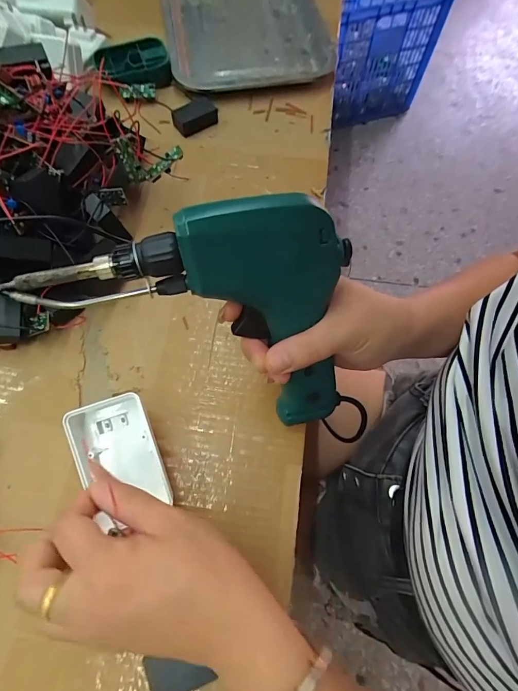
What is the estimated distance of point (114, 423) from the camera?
0.276m

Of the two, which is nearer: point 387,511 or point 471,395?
point 471,395

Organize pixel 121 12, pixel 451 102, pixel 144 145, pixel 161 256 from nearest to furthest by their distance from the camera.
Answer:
pixel 161 256 < pixel 144 145 < pixel 121 12 < pixel 451 102

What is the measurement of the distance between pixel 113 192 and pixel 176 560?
1.054 ft

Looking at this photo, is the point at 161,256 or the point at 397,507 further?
the point at 397,507

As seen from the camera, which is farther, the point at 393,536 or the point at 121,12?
the point at 121,12

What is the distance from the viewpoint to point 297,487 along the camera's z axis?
27.8cm

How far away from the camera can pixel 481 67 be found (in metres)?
2.190

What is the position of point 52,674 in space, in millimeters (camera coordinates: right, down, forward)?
(-136, 217, 221)

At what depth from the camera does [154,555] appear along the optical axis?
17.0 cm

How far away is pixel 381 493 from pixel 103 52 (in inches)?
25.15

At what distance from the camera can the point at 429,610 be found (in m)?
0.233

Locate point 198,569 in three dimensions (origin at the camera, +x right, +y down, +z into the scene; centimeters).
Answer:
(-3.0, 11.1, 17.2)

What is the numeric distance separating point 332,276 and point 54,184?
0.874 ft

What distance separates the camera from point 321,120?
474mm

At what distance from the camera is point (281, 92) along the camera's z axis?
48.9cm

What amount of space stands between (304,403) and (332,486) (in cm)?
24.8

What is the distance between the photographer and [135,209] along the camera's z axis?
1.330ft

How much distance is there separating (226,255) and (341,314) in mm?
81

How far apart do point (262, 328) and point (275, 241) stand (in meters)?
0.059

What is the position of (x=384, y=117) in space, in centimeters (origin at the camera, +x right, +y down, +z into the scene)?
(59.2, -108.2, 186.8)

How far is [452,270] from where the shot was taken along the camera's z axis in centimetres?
144.9

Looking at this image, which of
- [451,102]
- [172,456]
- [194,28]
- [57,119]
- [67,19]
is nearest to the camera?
[172,456]
